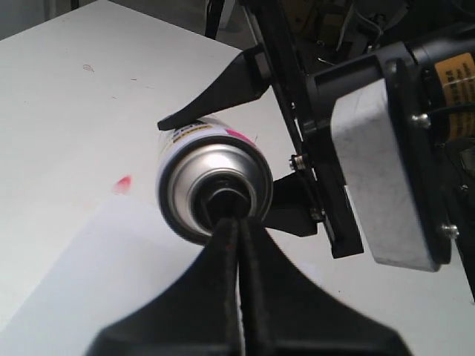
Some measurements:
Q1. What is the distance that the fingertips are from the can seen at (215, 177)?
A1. About 5.0 cm

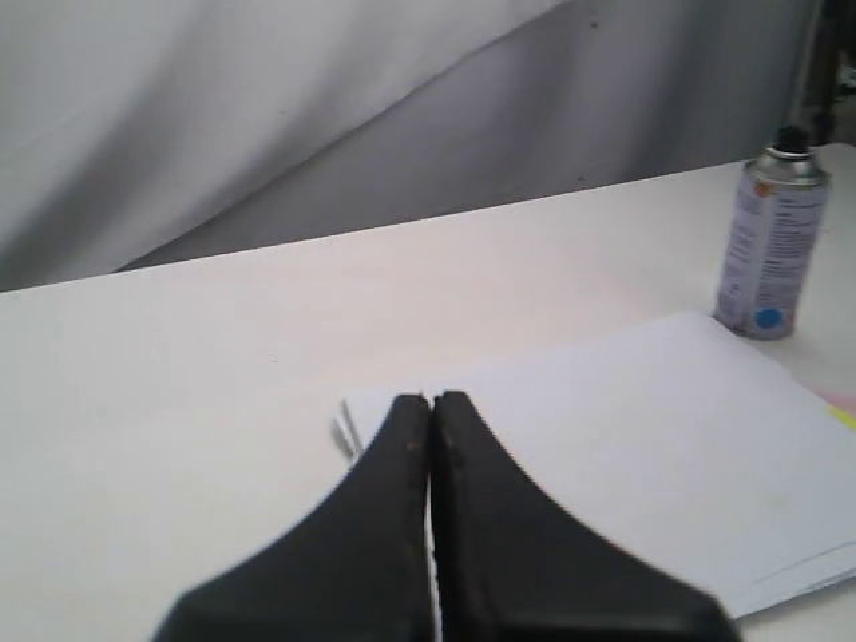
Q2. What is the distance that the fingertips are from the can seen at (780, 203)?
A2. About 44.6 cm

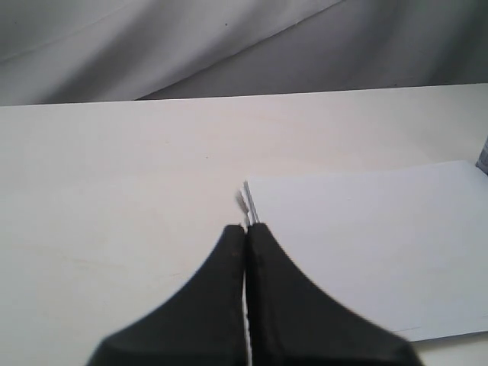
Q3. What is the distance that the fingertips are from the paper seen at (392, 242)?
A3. About 30.4 cm

